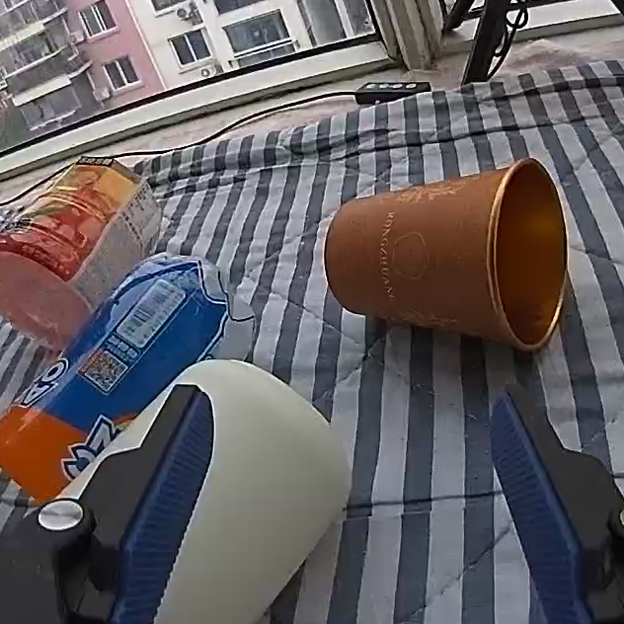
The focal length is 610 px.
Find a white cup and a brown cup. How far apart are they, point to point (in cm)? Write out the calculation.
White cup: at (277, 479), depth ≈ 16.7 cm
Brown cup: at (470, 256), depth ≈ 20.4 cm
Gap in the image plane ≈ 8.9 cm
Depth gap = 20.4 − 16.7 = 3.7 cm
Total distance = √(gap in the image plane² + depth gap²) = √(8.9² + 3.7²) = 9.6 cm
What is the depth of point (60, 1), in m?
0.603
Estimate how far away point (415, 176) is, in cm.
37.8
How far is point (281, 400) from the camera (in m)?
0.179
